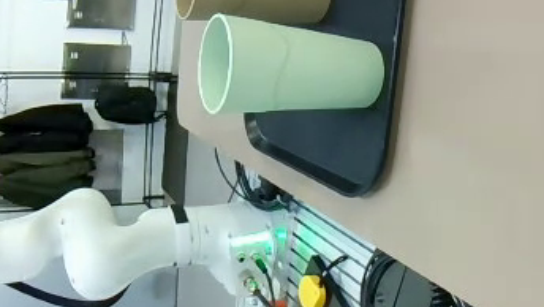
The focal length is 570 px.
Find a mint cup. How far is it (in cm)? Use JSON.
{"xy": [258, 67], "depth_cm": 45.8}
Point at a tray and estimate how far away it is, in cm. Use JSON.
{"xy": [339, 149], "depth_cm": 60.9}
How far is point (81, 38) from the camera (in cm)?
397.5
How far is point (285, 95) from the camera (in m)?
0.491
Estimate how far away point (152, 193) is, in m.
4.756
